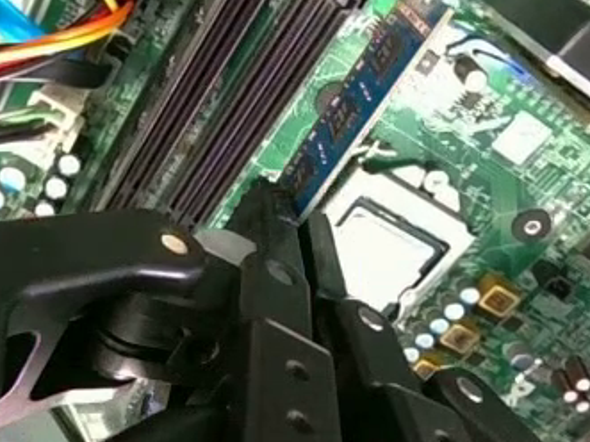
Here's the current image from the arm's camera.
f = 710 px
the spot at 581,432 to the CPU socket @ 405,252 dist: 11.4 cm
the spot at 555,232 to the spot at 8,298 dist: 18.9 cm
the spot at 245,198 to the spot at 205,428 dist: 9.0 cm
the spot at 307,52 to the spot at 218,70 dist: 2.4 cm
